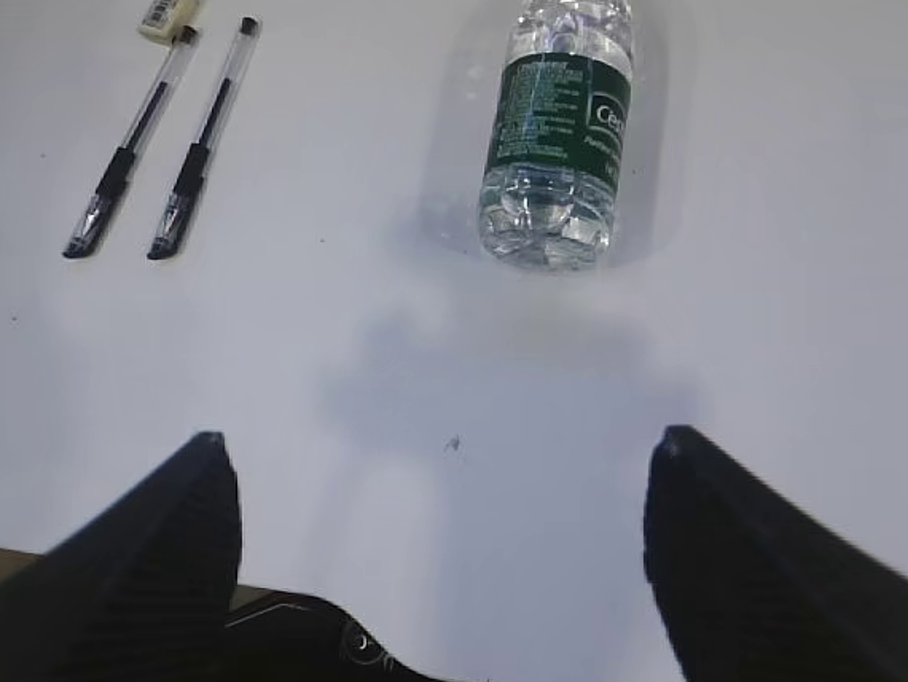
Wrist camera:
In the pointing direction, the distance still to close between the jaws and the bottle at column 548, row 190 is 21.5 cm.
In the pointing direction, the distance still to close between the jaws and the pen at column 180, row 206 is 31.0 cm.
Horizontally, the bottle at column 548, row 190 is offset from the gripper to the right.
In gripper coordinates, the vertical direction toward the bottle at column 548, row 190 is down.
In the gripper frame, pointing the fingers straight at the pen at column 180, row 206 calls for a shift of 13.3 cm to the left and 6.2 cm down.
